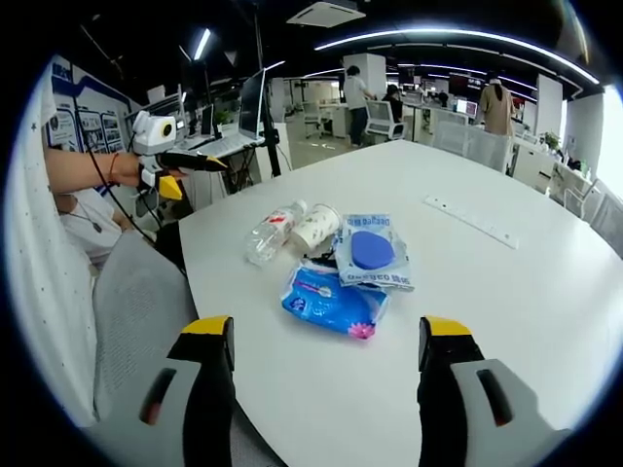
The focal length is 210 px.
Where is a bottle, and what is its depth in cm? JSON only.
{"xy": [271, 233], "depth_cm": 37.2}
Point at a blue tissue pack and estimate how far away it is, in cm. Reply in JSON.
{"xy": [316, 299], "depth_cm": 26.2}
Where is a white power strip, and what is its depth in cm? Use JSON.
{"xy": [483, 228], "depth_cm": 39.3}
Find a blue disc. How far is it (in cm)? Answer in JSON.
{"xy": [371, 250], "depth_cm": 33.3}
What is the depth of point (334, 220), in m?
0.372
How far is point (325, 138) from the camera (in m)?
4.344
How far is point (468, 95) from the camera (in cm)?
201.5
